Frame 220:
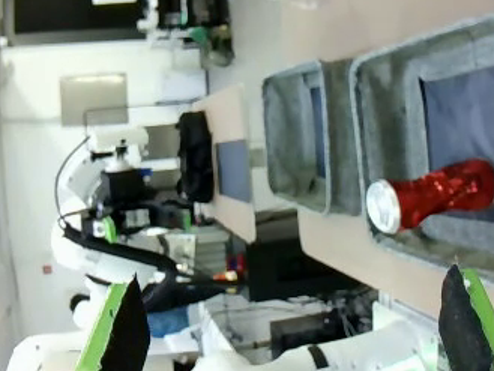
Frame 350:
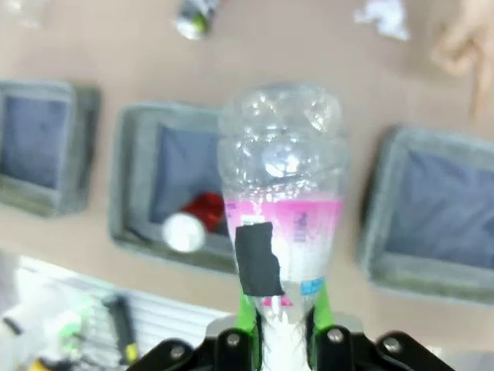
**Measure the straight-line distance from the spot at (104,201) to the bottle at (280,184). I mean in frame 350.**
Around 0.55 meters.

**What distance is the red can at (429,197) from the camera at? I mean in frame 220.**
Around 0.49 meters.

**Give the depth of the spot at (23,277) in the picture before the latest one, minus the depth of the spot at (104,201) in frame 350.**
4.97 meters.

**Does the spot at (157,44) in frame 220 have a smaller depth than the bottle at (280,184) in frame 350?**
No.

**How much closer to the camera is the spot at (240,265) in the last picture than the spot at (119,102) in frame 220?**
5.65 meters.

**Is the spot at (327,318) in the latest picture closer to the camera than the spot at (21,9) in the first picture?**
Yes.

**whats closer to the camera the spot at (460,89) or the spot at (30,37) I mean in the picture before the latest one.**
The spot at (460,89).

